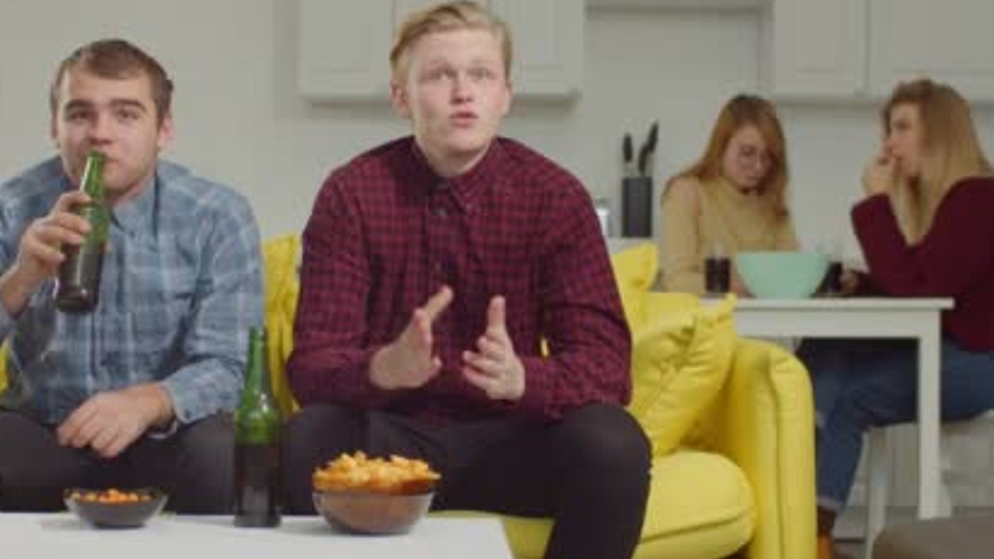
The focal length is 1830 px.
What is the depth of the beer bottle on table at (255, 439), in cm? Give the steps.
Edge pixels: (257, 327), (257, 527)
True span ≈ 23.4 cm
Span in pixels = 527 − 327 = 200 px
Distance = focal length × true span / span in pixels = 1830 × 23.4 / 200 = 214.1 cm
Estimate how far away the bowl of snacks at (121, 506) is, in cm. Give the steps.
Edge pixels: (65, 503), (166, 503)
True span ≈ 11.2 cm
Span in pixels = 166 − 65 = 101 px
Distance = focal length × true span / span in pixels = 1830 × 11.2 / 101 = 202.9 cm
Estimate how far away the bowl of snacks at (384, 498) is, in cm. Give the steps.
Edge pixels: (312, 483), (434, 496)
True span ≈ 13.4 cm
Span in pixels = √((434 − 312)² + (496 − 483)²) = 123 px
Distance = focal length × true span / span in pixels = 1830 × 13.4 / 123 = 199.4 cm
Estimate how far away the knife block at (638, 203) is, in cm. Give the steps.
Edge pixels: (637, 175), (636, 238)
True span ≈ 19.7 cm
Span in pixels = √((637 − 636)² + (238 − 175)²) = 63 px
Distance = focal length × true span / span in pixels = 1830 × 19.7 / 63 = 572.2 cm
